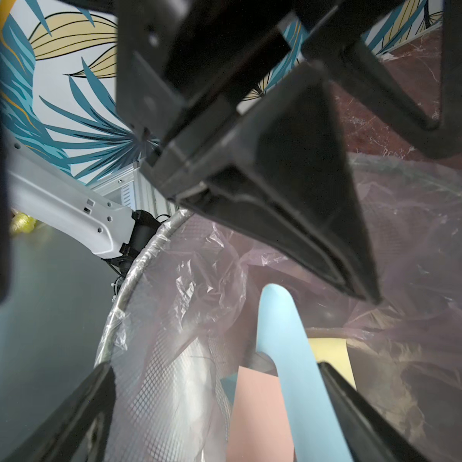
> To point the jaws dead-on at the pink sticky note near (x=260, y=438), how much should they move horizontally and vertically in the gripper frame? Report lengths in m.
0.037 meters to the right, then 0.141 meters down
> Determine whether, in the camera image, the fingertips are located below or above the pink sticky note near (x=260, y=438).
Above
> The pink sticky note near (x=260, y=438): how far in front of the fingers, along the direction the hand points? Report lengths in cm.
5.0 centimeters
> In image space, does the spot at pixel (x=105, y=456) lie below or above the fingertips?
Below
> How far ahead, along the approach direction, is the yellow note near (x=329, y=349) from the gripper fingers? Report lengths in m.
0.126 meters
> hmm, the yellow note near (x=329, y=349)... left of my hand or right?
Right
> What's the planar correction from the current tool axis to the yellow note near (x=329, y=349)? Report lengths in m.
0.120 meters to the right, then 0.137 meters down
